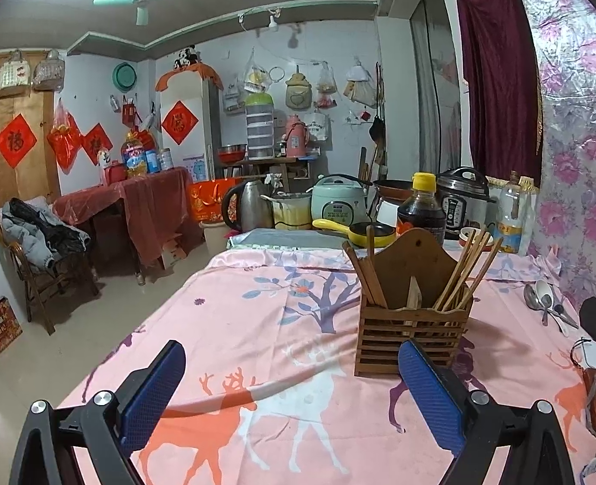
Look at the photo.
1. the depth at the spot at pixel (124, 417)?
Looking through the camera, the spot at pixel (124, 417) is about 5.6cm away.
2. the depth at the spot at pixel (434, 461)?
Looking through the camera, the spot at pixel (434, 461) is about 18.8cm away.
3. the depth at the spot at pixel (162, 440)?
Looking through the camera, the spot at pixel (162, 440) is about 22.4cm away.
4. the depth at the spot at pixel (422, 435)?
Looking through the camera, the spot at pixel (422, 435) is about 22.6cm away.
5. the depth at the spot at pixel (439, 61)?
Looking through the camera, the spot at pixel (439, 61) is about 179.1cm away.
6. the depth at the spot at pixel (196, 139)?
Looking through the camera, the spot at pixel (196, 139) is about 225.1cm away.
